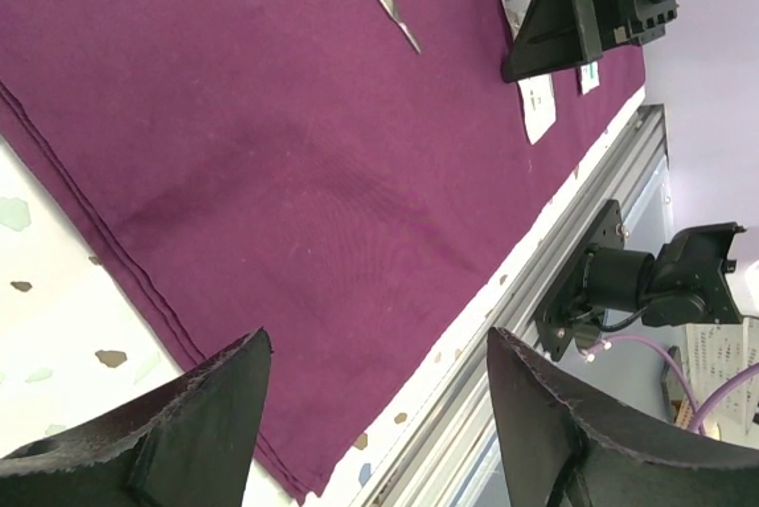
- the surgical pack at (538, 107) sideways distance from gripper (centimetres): right 12.2
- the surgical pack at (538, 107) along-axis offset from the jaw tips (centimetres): 30.0
